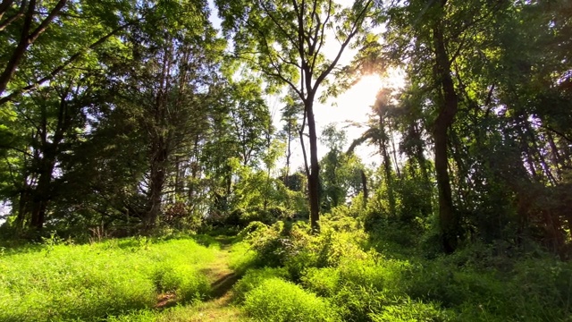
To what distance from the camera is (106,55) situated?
14031 millimetres

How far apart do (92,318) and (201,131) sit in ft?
54.1

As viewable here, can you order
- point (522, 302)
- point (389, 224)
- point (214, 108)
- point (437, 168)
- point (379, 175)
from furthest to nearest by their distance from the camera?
point (379, 175) → point (214, 108) → point (389, 224) → point (437, 168) → point (522, 302)

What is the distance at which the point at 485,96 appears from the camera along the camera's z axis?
44.2ft

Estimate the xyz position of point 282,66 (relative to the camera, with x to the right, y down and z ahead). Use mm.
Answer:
(-139, -4202, 13883)

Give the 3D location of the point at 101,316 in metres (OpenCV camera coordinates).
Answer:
(-2.64, 2.22, 4.45)

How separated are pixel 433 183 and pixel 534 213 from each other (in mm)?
7030

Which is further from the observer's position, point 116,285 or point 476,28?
point 476,28

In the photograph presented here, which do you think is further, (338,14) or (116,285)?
(338,14)

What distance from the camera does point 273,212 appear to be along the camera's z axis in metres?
23.2

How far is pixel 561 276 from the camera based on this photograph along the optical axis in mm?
4691

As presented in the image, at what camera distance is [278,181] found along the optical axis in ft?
79.7

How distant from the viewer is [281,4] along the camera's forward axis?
12438 mm

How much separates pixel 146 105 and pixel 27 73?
18.3 ft

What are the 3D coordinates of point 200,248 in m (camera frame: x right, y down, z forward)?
(-3.15, 3.21, 11.48)

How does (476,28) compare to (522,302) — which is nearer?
(522,302)

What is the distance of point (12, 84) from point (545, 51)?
1839 centimetres

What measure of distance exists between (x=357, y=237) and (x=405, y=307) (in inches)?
259

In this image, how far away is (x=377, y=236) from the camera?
41.5ft

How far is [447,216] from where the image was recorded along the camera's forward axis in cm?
1078

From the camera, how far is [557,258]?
6.80m

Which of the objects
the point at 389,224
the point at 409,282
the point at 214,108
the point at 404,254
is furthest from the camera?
the point at 214,108

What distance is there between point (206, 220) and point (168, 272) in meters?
16.5
